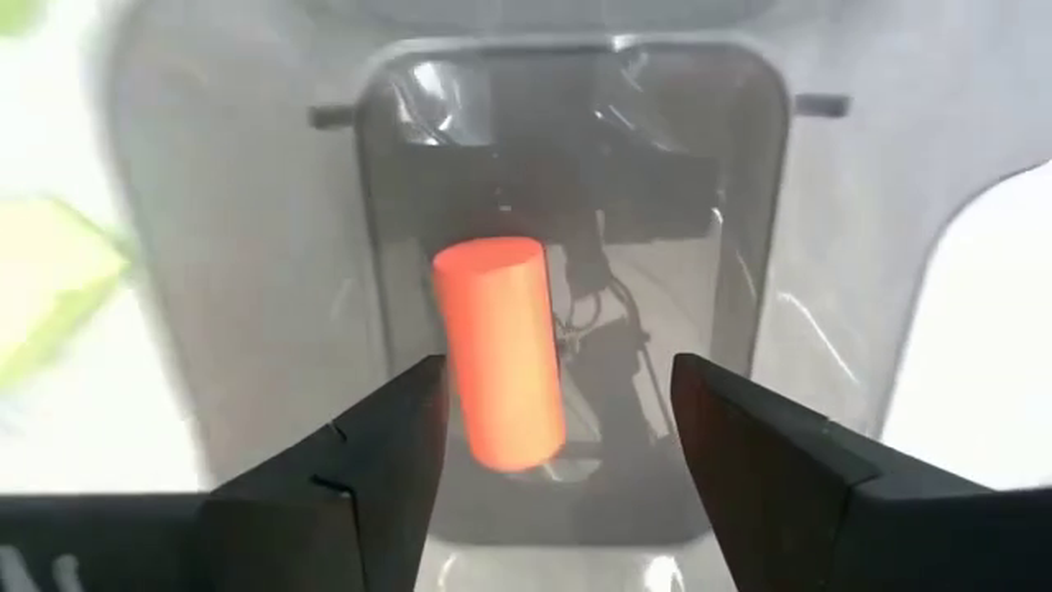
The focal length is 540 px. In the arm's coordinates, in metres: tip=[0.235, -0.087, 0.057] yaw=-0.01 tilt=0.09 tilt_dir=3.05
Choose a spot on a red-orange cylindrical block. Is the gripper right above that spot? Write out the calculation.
Red-orange cylindrical block: at (513, 400)
Spot straight below the gripper: (573, 281)
Error right in the image ≈ -0.015 m
Error up in the image ≈ -0.017 m
Image right, in the arm's axes = (cos(yaw), sin(yaw)) = (cos(-0.01), sin(-0.01)) = (1.000, -0.010)
Image up, in the arm's axes = (-sin(yaw), cos(yaw)) = (0.010, 1.000)
Move = error right × image right + error up × image up = -0.015 × (1.000, -0.010) + (-0.017) × (0.010, 1.000) = (-0.015, -0.017) m
Target = tip + move = (0.235, -0.087) + (-0.015, -0.017) = (0.220, -0.104) m
Distance to move = √((-0.015)² + (-0.017)²) = 0.023 m
Lined up (within 0.02 m)? 0.023 ≥ 0.02, so no
